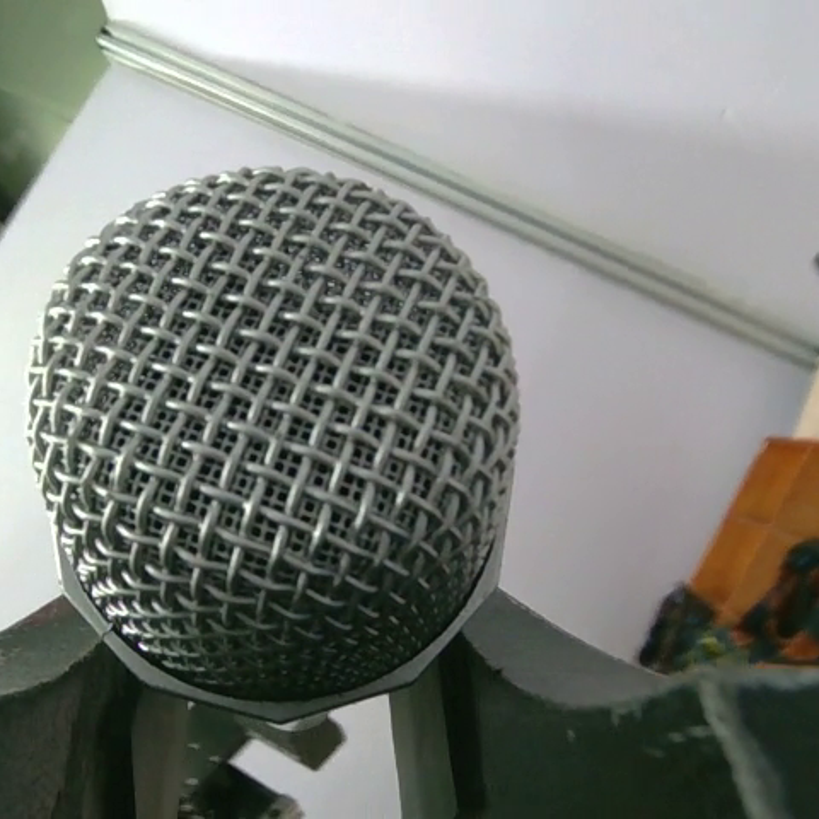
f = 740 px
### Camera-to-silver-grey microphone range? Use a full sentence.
The picture puts the silver-grey microphone at a depth of 6.8 cm.

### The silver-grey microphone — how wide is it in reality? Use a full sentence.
The width across the silver-grey microphone works out to 4.9 cm.

